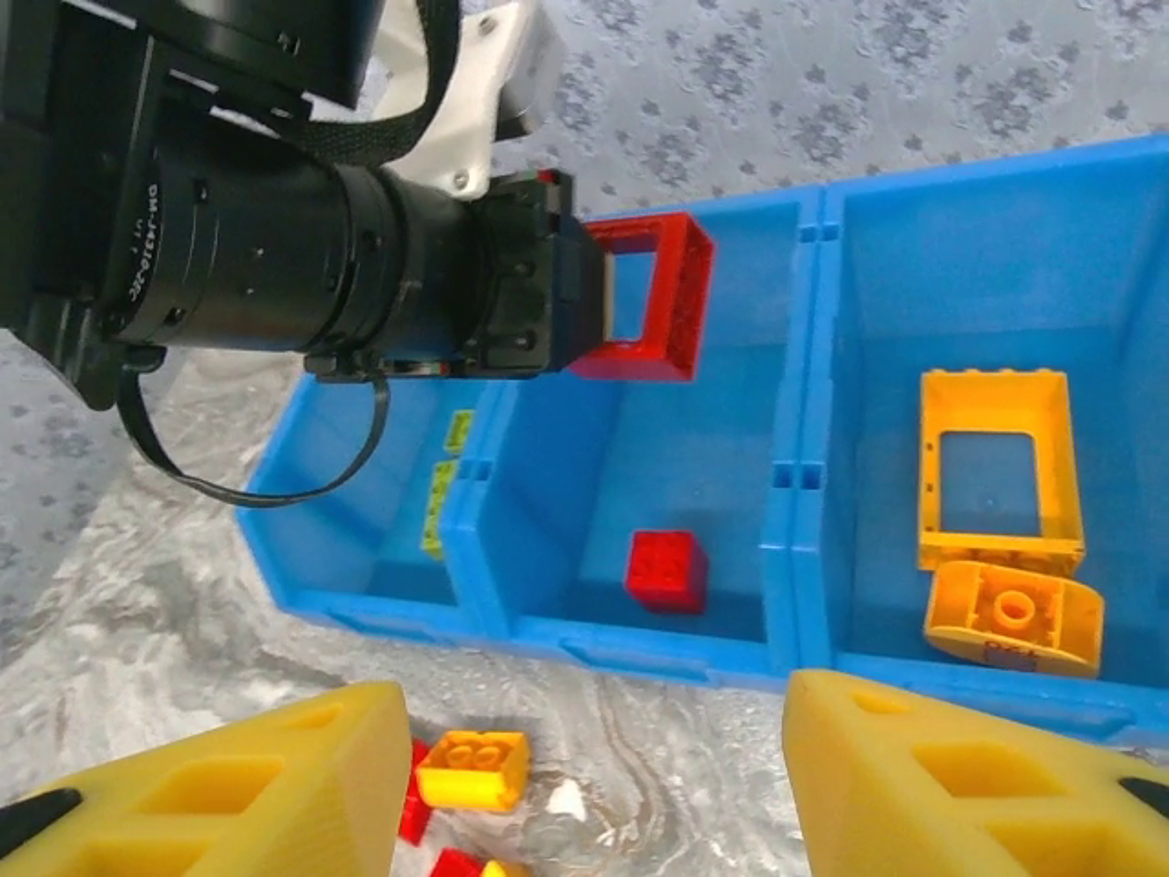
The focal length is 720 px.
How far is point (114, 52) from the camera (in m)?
0.133
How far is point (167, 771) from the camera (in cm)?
6.8
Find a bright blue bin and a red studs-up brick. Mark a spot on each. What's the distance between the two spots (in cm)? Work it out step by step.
Bright blue bin: at (1020, 264), depth ~ 35.7 cm
Red studs-up brick: at (667, 561), depth ~ 36.0 cm
Gap in the image plane ~ 23.3 cm
Depth gap = 36.0 - 35.7 = 0.3 cm
Total distance = sqrt(gap in the image plane**2 + depth gap**2) = sqrt(23.3**2 + 0.3**2) = 23.3 cm
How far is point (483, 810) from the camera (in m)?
0.370
